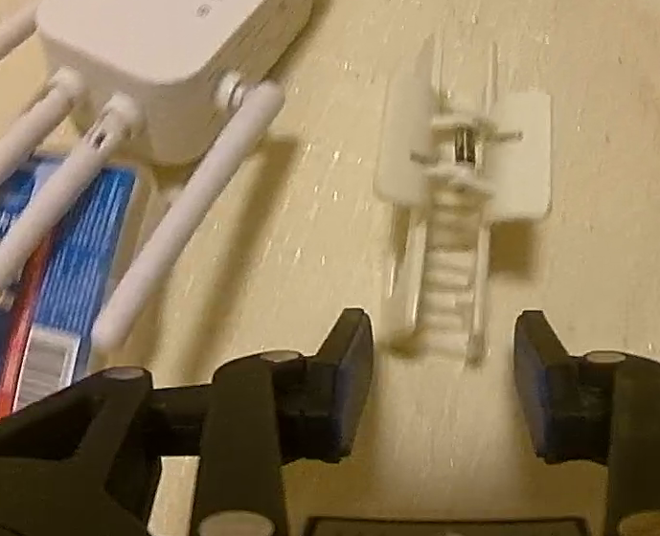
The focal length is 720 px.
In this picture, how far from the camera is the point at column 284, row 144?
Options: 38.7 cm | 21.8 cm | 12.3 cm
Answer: 21.8 cm
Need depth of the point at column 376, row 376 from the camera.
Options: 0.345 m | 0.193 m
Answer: 0.193 m
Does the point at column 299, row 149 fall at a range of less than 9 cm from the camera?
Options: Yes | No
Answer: No
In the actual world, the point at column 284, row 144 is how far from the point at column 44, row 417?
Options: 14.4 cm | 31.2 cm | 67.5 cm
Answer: 14.4 cm
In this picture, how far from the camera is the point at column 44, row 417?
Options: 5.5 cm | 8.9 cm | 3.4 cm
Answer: 8.9 cm
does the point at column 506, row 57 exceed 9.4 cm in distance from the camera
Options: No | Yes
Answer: Yes
